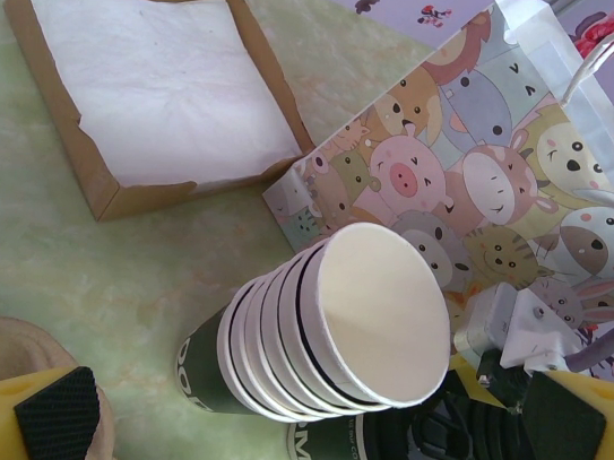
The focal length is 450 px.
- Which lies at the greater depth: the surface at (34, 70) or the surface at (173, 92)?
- I'd go with the surface at (173, 92).
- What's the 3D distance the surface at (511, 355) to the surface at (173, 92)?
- Straight line: 338 mm.
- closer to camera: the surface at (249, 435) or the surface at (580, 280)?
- The surface at (580, 280), by the look of it.
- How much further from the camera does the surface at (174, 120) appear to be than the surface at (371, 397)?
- Looks like 197 mm.
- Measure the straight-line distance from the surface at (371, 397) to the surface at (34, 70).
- About 343 mm apart.
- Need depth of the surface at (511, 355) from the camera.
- Roughly 198 mm.
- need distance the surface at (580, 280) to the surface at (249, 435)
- I get 262 mm.
